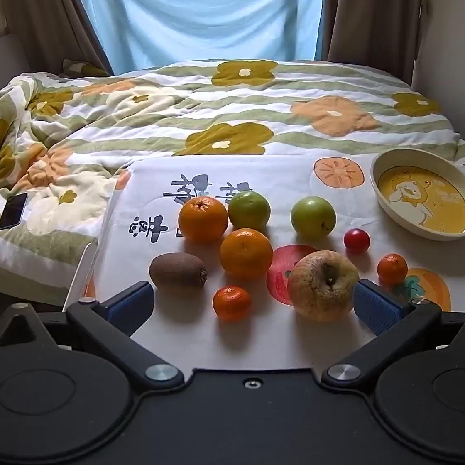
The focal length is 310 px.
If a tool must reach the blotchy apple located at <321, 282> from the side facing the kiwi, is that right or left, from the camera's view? left
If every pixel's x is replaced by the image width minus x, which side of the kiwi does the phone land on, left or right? right
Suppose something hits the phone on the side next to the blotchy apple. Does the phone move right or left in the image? left
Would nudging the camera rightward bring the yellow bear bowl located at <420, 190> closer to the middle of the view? yes
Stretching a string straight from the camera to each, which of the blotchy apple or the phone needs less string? the blotchy apple
